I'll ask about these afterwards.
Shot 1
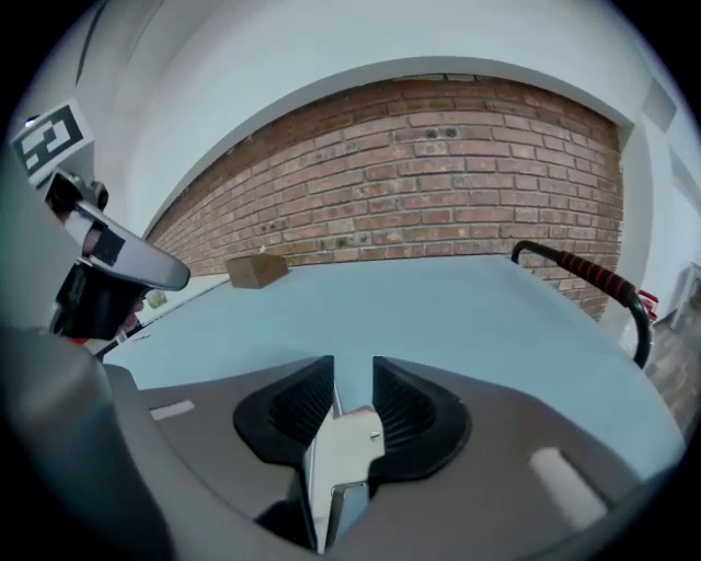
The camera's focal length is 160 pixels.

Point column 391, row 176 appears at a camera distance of 51.0 cm.
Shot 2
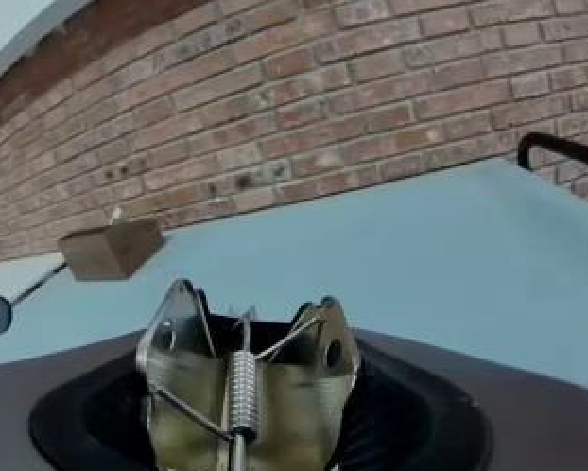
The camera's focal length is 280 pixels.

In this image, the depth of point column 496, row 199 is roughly 43.9 cm.
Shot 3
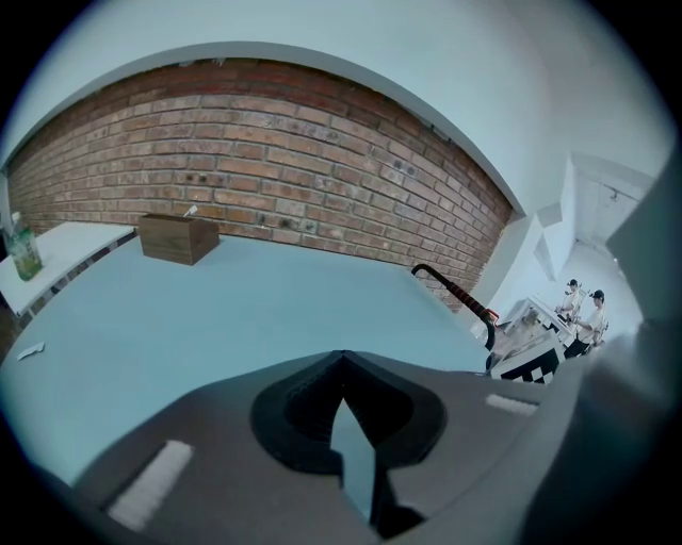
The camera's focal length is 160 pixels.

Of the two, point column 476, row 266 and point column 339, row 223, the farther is point column 476, row 266.
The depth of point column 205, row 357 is 17.9 cm.
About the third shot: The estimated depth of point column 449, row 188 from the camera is 65.6 cm.
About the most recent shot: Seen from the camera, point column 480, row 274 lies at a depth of 106.7 cm.
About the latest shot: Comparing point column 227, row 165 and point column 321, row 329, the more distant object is point column 227, row 165.
